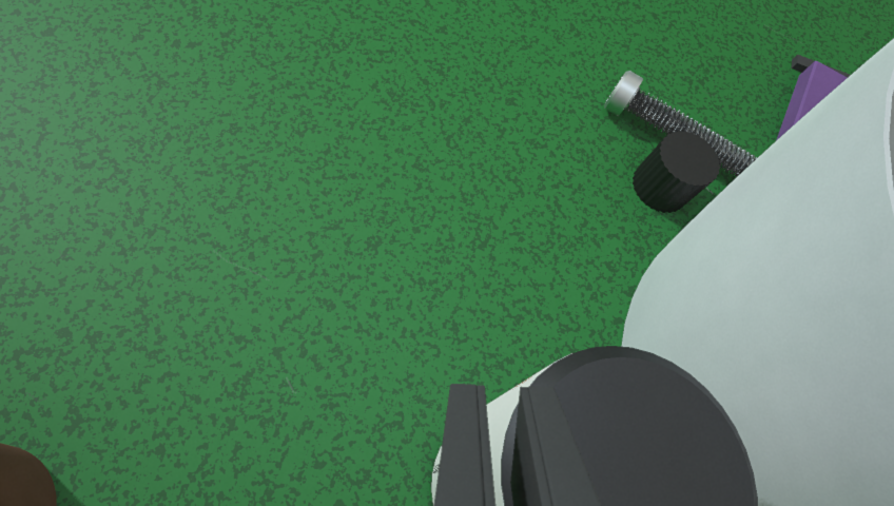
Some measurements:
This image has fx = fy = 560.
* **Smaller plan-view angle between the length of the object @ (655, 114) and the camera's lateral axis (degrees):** 32
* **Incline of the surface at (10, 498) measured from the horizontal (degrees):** 88
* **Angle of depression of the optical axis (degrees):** 65
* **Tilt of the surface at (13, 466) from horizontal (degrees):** 88
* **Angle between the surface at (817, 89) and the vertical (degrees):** 90
